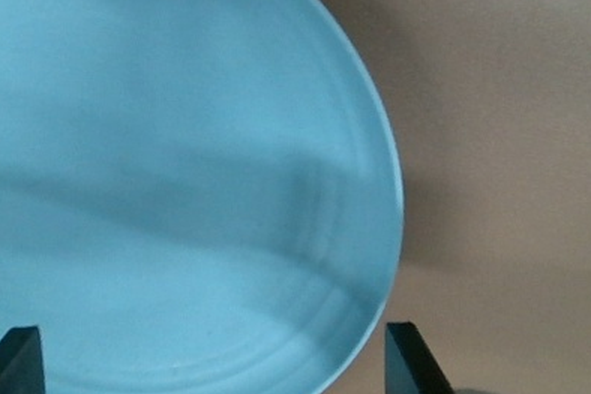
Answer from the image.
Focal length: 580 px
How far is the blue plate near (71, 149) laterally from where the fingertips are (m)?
left by 0.049 meters

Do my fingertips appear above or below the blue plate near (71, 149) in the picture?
below

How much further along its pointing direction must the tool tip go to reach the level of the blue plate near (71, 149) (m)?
0.032 meters

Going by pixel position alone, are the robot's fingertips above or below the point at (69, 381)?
above

